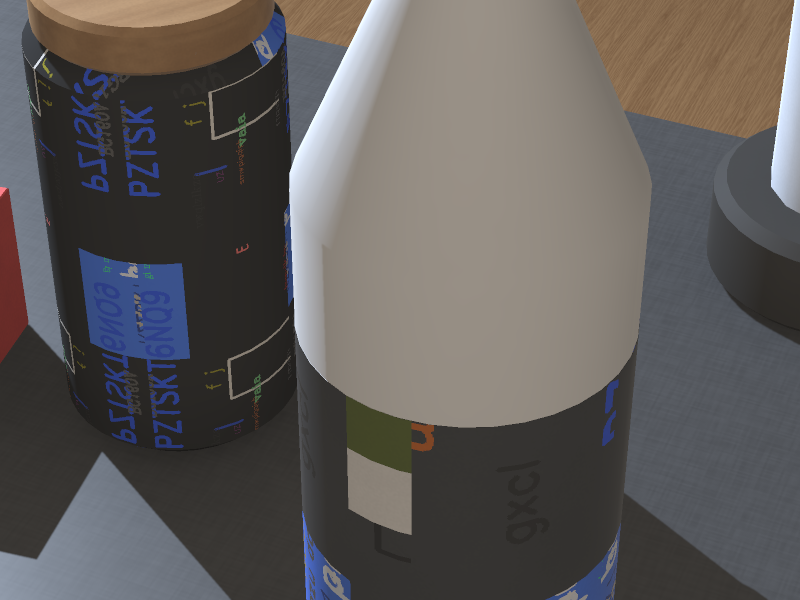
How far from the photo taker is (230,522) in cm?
60.1

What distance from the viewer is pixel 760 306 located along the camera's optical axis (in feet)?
2.207

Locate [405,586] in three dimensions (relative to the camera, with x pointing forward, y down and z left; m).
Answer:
(0.443, 0.064, -0.001)

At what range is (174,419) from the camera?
61.0 cm

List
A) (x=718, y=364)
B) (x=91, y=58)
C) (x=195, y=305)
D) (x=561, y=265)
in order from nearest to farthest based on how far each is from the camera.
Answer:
(x=561, y=265) → (x=91, y=58) → (x=195, y=305) → (x=718, y=364)

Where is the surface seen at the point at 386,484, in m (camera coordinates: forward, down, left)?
(0.426, 0.039, 0.003)

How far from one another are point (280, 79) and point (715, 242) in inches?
7.51

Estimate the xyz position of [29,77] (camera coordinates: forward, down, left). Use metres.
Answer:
(0.560, -0.063, 0.104)

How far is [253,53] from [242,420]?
125 millimetres

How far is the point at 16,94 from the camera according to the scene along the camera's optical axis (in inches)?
31.16

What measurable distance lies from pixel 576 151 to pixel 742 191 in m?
0.300

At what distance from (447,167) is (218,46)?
6.85 inches

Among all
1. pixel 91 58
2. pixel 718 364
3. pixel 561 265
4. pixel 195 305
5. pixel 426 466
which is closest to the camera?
pixel 561 265

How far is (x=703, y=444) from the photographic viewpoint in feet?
2.063

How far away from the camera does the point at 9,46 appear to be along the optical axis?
32.30 inches

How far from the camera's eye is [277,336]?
2.014ft

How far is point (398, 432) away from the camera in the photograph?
415mm

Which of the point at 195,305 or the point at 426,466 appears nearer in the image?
the point at 426,466

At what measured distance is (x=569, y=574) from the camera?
0.448 m

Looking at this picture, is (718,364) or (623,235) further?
(718,364)

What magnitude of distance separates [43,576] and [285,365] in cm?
10.0

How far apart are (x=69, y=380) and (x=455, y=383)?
0.838 feet
